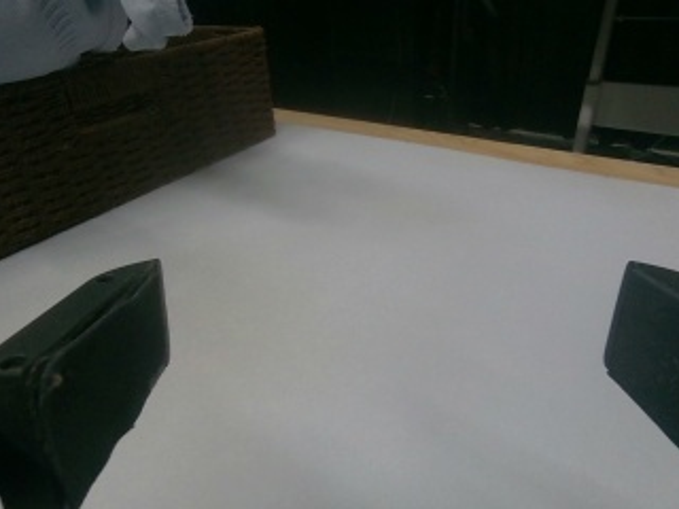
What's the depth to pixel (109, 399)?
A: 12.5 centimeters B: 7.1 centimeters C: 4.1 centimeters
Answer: B
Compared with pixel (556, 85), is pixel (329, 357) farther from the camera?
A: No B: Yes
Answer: A
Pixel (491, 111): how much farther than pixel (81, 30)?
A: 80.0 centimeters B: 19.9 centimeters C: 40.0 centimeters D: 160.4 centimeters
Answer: D
